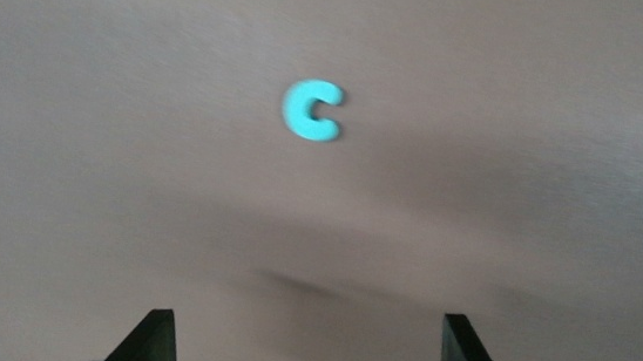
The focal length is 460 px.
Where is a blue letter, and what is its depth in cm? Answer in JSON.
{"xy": [304, 94], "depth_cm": 18.5}
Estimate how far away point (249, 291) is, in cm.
20.5
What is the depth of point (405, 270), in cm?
19.6
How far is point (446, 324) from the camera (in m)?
0.143
